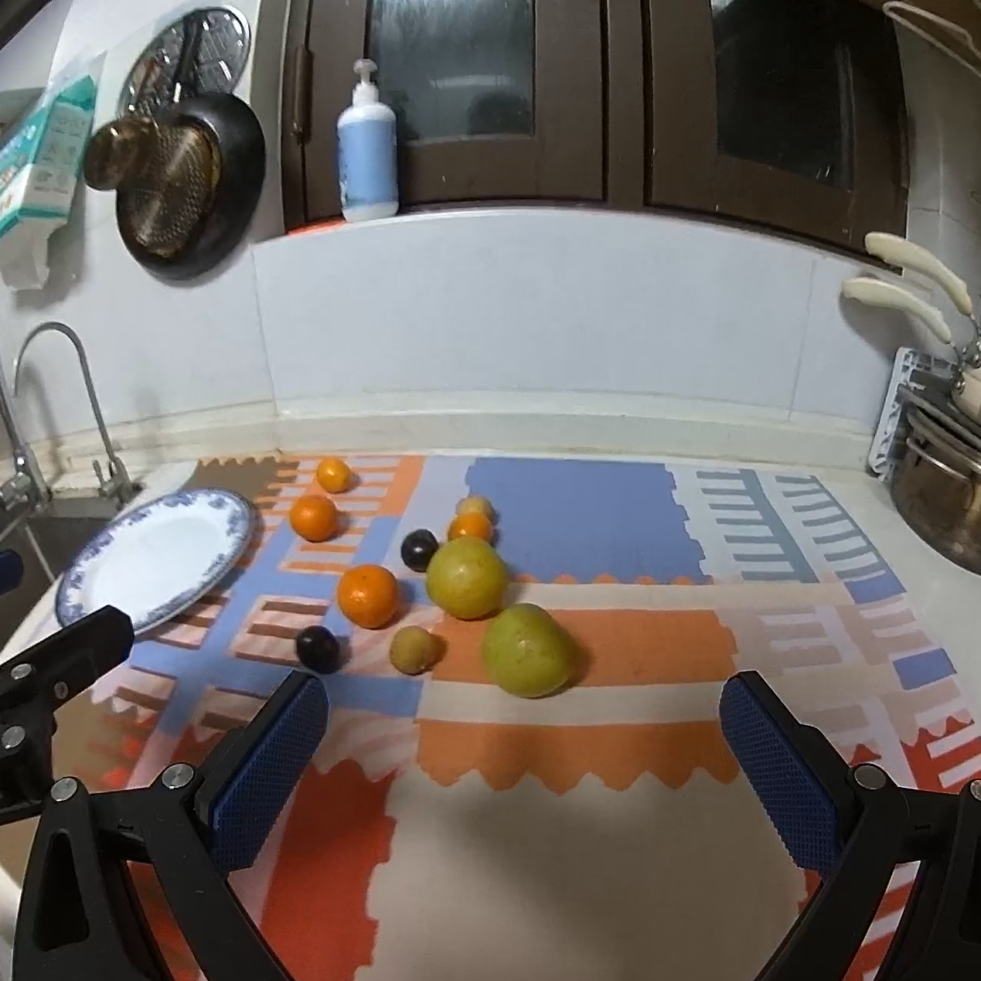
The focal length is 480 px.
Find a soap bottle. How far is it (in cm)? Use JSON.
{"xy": [372, 186], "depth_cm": 35.8}
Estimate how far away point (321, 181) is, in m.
0.39
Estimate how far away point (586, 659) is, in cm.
26.9
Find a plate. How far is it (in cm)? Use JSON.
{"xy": [171, 549], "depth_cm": 34.5}
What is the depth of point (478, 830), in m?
0.18
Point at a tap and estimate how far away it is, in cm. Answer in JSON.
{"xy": [120, 486], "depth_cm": 43.6}
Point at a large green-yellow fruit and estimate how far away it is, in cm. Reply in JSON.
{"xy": [527, 650], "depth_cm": 22.7}
